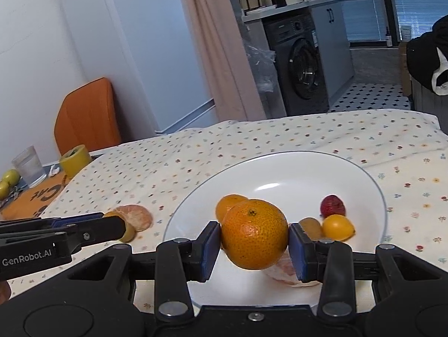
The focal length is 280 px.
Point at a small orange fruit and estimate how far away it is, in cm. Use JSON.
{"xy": [255, 227], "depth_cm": 12.6}
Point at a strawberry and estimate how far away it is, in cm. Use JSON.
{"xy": [332, 205], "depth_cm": 25.0}
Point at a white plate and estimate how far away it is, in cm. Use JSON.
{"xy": [294, 180], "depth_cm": 30.9}
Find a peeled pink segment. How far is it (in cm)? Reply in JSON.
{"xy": [282, 271], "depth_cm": 20.7}
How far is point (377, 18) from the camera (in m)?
2.223
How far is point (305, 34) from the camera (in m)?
1.802
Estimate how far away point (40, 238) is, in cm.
11.8
